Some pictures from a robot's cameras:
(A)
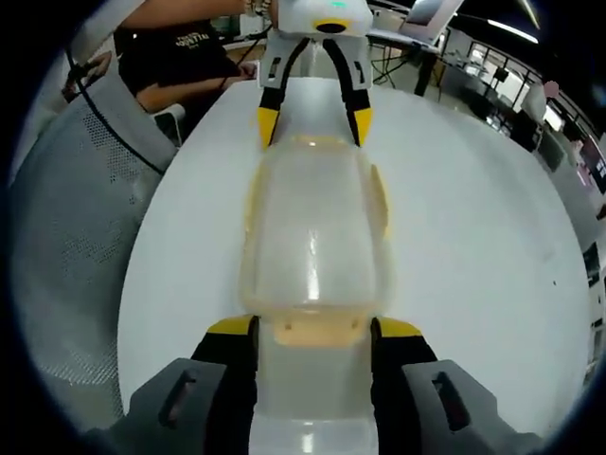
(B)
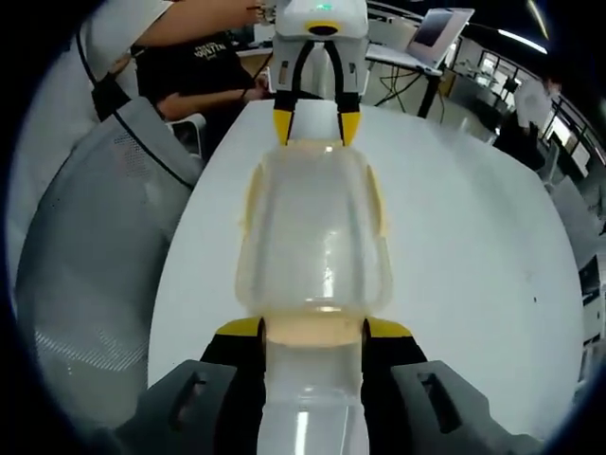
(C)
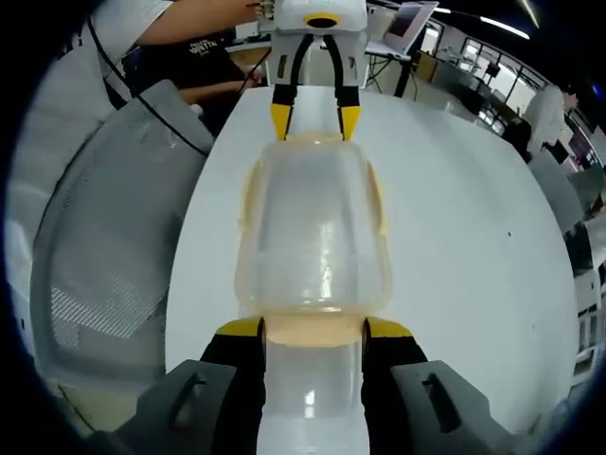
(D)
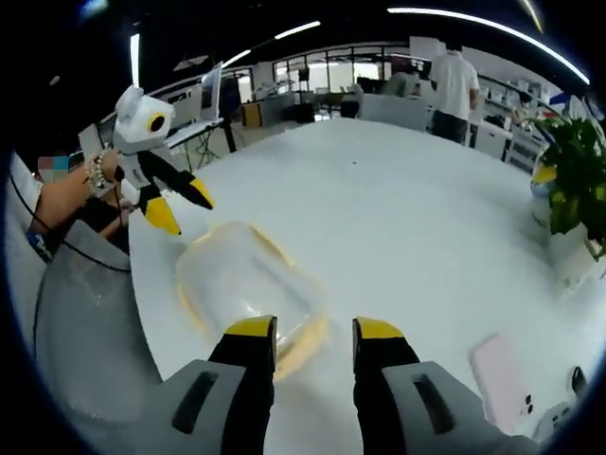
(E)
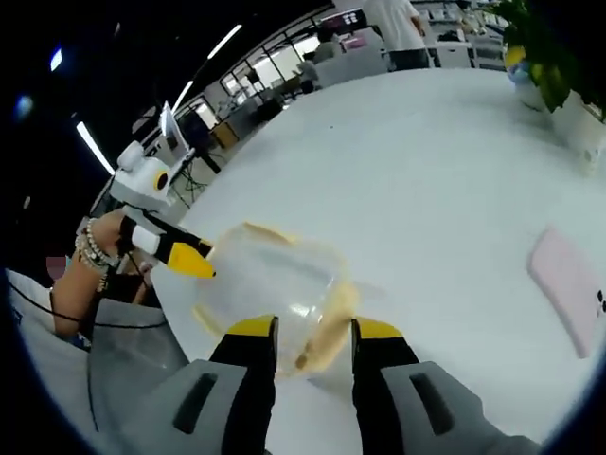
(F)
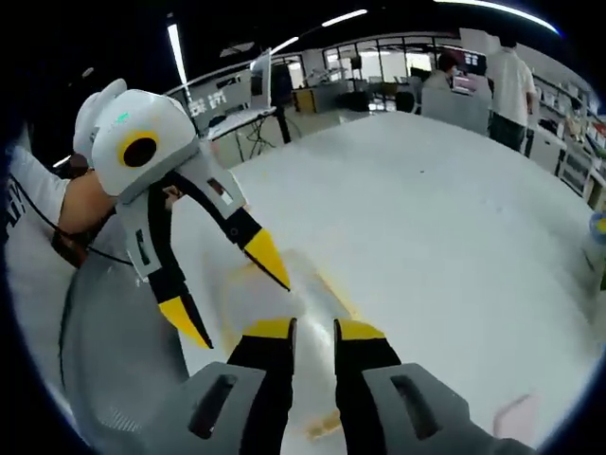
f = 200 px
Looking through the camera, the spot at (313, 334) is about 212 millimetres away.
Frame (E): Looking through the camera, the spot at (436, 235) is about 181 millimetres away.
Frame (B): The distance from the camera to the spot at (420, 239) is 223 millimetres.
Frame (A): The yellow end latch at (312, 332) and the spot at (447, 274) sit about 123 millimetres from each other.
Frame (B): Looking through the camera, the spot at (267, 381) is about 141 millimetres away.
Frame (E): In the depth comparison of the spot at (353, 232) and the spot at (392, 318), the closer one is the spot at (392, 318).
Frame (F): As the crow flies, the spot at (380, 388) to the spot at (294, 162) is 575 millimetres.
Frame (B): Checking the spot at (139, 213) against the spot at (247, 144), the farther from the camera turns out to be the spot at (247, 144).
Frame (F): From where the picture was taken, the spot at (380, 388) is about 47 millimetres away.
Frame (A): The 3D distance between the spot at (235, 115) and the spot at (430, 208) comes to 292 millimetres.
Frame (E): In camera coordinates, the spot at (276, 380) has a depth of 165 millimetres.
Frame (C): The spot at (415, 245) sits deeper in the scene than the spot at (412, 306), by 39 millimetres.
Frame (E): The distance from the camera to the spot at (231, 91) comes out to 4235 millimetres.
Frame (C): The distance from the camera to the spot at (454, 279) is 217 millimetres.
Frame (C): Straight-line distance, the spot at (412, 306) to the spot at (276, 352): 159 millimetres.
